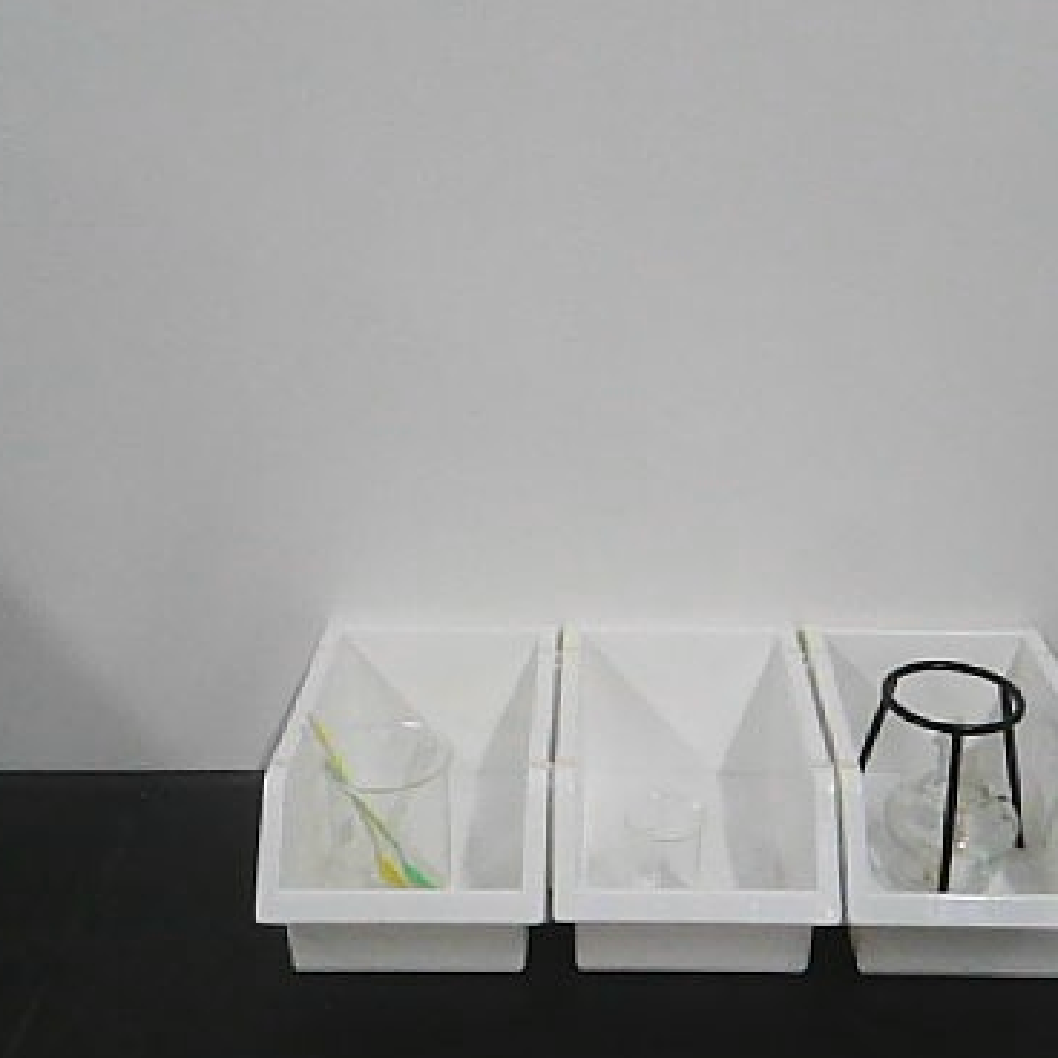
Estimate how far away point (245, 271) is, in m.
0.844
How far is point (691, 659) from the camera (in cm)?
93.5
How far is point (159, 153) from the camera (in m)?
0.820
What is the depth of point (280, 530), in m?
0.906
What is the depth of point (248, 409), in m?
0.874
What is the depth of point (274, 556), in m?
0.914
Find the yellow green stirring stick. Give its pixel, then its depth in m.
(395, 863), 0.863 m
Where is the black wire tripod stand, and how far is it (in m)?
(886, 705), 0.927 m
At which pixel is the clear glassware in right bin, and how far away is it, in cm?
(944, 820), 85.8 cm
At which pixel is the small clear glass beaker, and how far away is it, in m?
(662, 823), 0.904 m
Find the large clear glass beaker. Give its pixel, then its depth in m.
(380, 780), 0.958 m
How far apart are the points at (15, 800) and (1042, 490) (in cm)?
71.5
